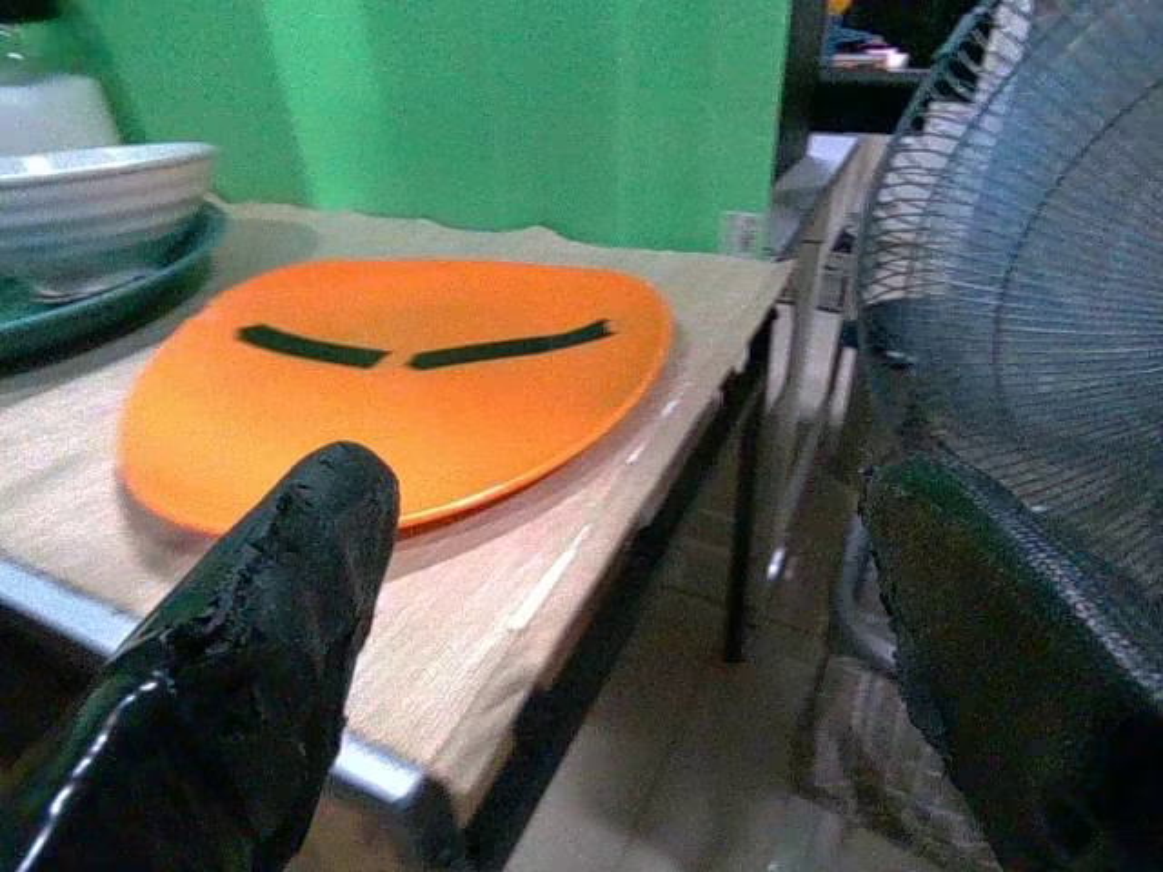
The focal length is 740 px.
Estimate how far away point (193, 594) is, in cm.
6.4
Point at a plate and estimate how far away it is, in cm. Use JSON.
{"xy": [478, 373], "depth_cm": 30.5}
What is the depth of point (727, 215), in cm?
40.1
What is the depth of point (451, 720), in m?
0.169
